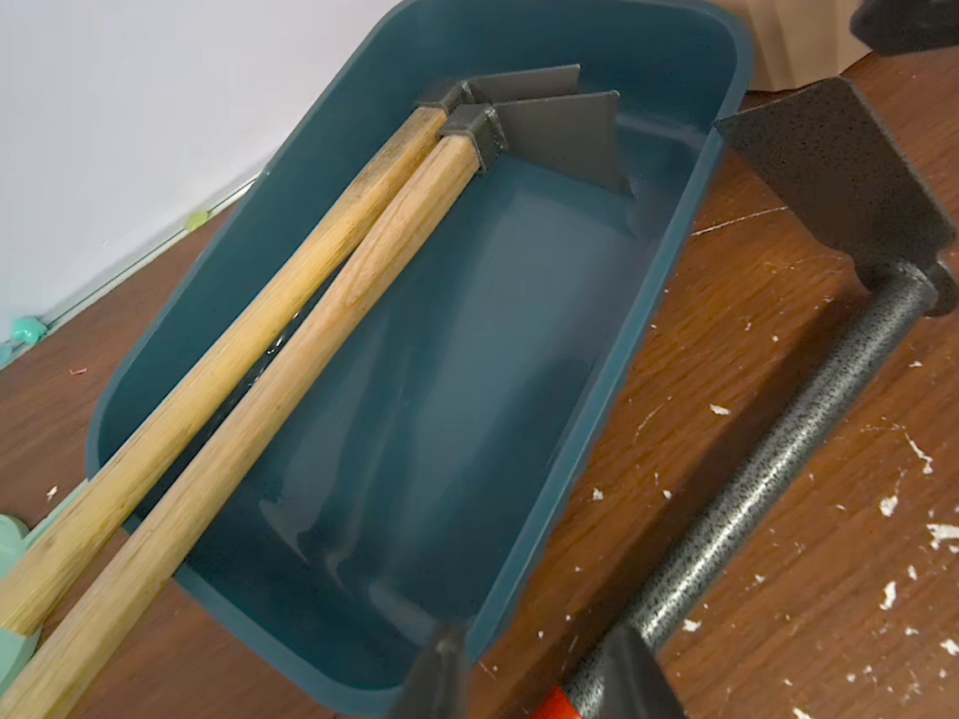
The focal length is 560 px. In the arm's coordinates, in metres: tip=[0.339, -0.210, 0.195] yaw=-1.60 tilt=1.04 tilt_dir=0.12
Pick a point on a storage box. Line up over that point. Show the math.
Storage box: at (459, 422)
Going straight down, the gripper lands at: (629, 670)
Error right in the image ≈ -0.080 m
Error up in the image ≈ 0.110 m
Image right, in the arm's axes = (cos(yaw), sin(yaw)) = (cos(-1.60), sin(-1.60)) = (-0.029, -1.000)
Image up, in the arm's axes = (-sin(yaw), cos(yaw)) = (1.000, -0.029)
Move = error right × image right + error up × image up = -0.080 × (-0.029, -1.000) + 0.110 × (1.000, -0.029) = (0.112, 0.077) m
Target = tip + move = (0.339, -0.210) + (0.112, 0.077) = (0.451, -0.133) m
Distance to move = √(0.112² + 0.077²) = 0.136 m
Lined up to begin with (within 0.02 m)? 0.136 ≥ 0.02, so no
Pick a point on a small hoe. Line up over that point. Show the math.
Small hoe: at (767, 467)
Going straight down, the gripper lands at: (629, 670)
Error right in the image ≈ 0.066 m
Error up in the image ≈ 0.066 m
Image right, in the arm's axes = (cos(yaw), sin(yaw)) = (cos(-1.60), sin(-1.60)) = (-0.029, -1.000)
Image up, in the arm's axes = (-sin(yaw), cos(yaw)) = (1.000, -0.029)
Move = error right × image right + error up × image up = 0.066 × (-0.029, -1.000) + 0.066 × (1.000, -0.029) = (0.064, -0.068) m
Target = tip + move = (0.339, -0.210) + (0.064, -0.068) = (0.403, -0.278) m
Distance to move = √(0.064² + (-0.068)²) = 0.093 m
Lined up to begin with (within 0.02 m)? 0.093 ≥ 0.02, so no
